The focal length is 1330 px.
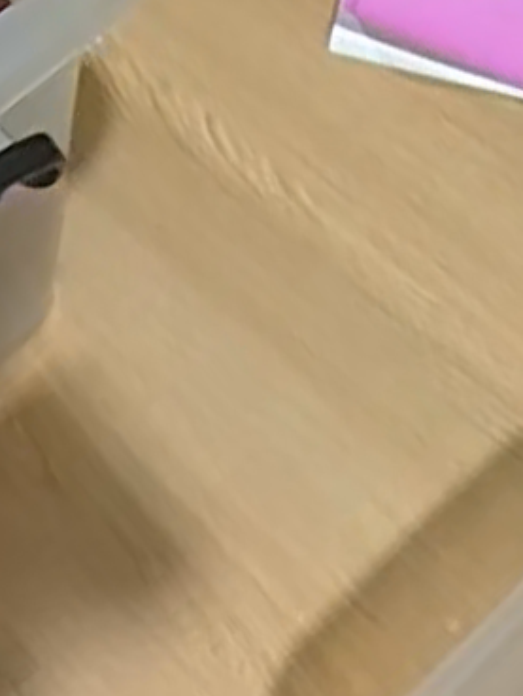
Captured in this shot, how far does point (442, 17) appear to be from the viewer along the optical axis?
2.208 ft

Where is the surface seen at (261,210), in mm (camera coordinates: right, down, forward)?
(0, -66, 633)

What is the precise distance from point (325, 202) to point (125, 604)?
0.21 m

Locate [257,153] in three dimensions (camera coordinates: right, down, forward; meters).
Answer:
(-0.002, -0.095, 0.647)

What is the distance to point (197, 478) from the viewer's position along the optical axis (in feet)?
1.91

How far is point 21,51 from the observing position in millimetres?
362

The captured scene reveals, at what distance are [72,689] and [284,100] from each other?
29.8 cm

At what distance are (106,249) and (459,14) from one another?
22.0 centimetres

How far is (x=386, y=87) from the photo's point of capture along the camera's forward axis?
2.191 feet

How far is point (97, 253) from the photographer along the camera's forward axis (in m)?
0.61

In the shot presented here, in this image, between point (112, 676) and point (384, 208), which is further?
point (384, 208)

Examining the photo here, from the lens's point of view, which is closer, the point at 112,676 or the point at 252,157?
the point at 112,676

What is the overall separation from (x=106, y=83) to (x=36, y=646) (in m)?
0.27

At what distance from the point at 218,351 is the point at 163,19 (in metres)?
0.18

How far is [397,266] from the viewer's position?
62.6 cm

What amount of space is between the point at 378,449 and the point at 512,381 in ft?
0.22

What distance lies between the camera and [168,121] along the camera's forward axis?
64.2cm

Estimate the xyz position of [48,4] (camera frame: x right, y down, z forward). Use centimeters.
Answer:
(-6.0, -9.6, 36.3)

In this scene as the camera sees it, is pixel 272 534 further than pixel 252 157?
No

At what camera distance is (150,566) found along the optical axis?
568 millimetres

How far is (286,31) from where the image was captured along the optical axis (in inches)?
26.53
